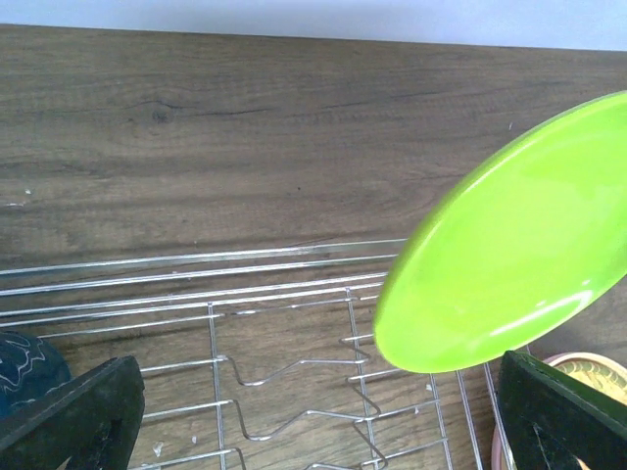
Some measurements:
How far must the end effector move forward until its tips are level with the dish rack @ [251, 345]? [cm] Roughly 17.0 centimetres.
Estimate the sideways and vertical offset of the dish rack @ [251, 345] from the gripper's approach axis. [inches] Move the gripper 2.1 inches to the left and 5.3 inches down.
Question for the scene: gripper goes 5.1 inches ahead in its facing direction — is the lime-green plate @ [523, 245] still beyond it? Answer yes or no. No
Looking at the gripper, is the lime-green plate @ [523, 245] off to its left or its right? Should be right.
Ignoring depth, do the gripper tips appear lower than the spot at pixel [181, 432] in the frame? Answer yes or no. No.
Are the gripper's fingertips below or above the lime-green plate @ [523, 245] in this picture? In the picture, the gripper's fingertips are below the lime-green plate @ [523, 245].
